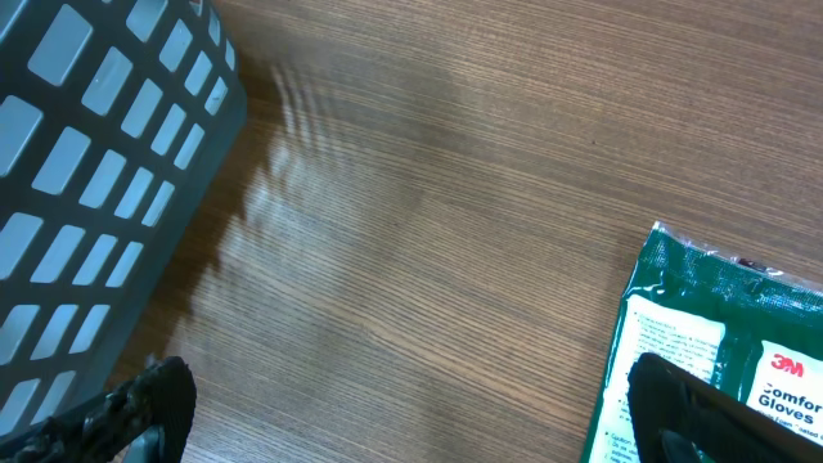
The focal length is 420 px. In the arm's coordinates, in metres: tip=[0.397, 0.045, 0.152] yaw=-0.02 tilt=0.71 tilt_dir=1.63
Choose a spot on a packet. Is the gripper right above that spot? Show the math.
Packet: pixel (715, 313)
Going straight down, the gripper lands at: (428, 355)
Offset right in the picture: about 0.164 m
Offset up in the picture: about 0.024 m
Picture right, in the arm's axes = (cos(yaw), sin(yaw)) = (cos(-0.02), sin(-0.02)) = (1.000, -0.020)
Picture up, in the arm's axes = (-sin(yaw), cos(yaw)) = (0.020, 1.000)
Move = offset right * picture right + offset up * picture up = 0.164 * (1.000, -0.020) + 0.024 * (0.020, 1.000) = (0.164, 0.021) m
Target = tip + move = (0.397, 0.045) + (0.164, 0.021) = (0.561, 0.066) m
Distance to move = sqrt(0.164^2 + 0.021^2) = 0.165 m
Lined up (within 0.02 m)? 0.165 >= 0.02, so no
